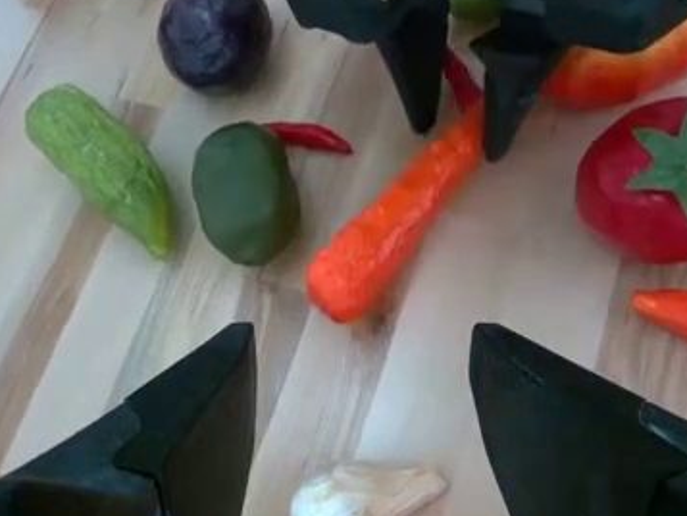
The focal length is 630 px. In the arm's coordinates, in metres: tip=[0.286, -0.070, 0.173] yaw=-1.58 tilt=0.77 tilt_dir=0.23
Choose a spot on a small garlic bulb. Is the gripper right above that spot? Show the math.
Small garlic bulb: pixel (353, 501)
Going straight down, the gripper lands at: (423, 448)
Gap right in the picture ≈ -0.026 m
Gap up in the picture ≈ -0.022 m
Picture right, in the arm's axes = (cos(yaw), sin(yaw)) = (cos(-1.58), sin(-1.58)) = (-0.009, -1.000)
Picture up, in the arm's axes = (-sin(yaw), cos(yaw)) = (1.000, -0.009)
Move = gap right * picture right + gap up * picture up = -0.026 * (-0.009, -1.000) + (-0.022) * (1.000, -0.009) = (-0.022, 0.026) m
Target = tip + move = (0.286, -0.070) + (-0.022, 0.026) = (0.264, -0.044) m
Length of the move = sqrt((-0.022)^2 + 0.026^2) = 0.034 m
Lined up (within 0.02 m)? 0.034 >= 0.02, so no
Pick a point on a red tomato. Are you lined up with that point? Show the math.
Red tomato: pixel (674, 212)
Going straight down, the gripper lands at: (423, 448)
Gap right in the picture ≈ 0.100 m
Gap up in the picture ≈ 0.075 m
Picture right, in the arm's axes = (cos(yaw), sin(yaw)) = (cos(-1.58), sin(-1.58)) = (-0.009, -1.000)
Picture up, in the arm's axes = (-sin(yaw), cos(yaw)) = (1.000, -0.009)
Move = gap right * picture right + gap up * picture up = 0.100 * (-0.009, -1.000) + 0.075 * (1.000, -0.009) = (0.074, -0.101) m
Target = tip + move = (0.286, -0.070) + (0.074, -0.101) = (0.360, -0.171) m
Length of the move = sqrt(0.074^2 + (-0.101)^2) = 0.125 m
Lined up (within 0.02 m)? 0.125 >= 0.02, so no
